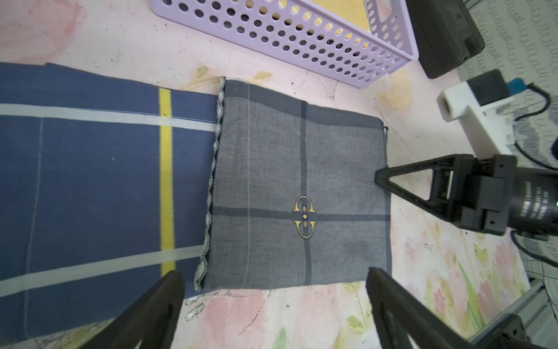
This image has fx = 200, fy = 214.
Relative to the gripper's current aim, how far over and up or down is the blue cloth seen at (105, 181)?
Answer: 127 mm to the left, 16 mm up.
Teleop check — nudging the hand 42 mm forward, would it still be short of the blue cloth seen at (105, 181)? Answer yes or no.
Answer: Yes.
How far is the small yellow emblem seen at (304, 217) displaced sideways from the gripper fingers?
Answer: 30 mm to the right.
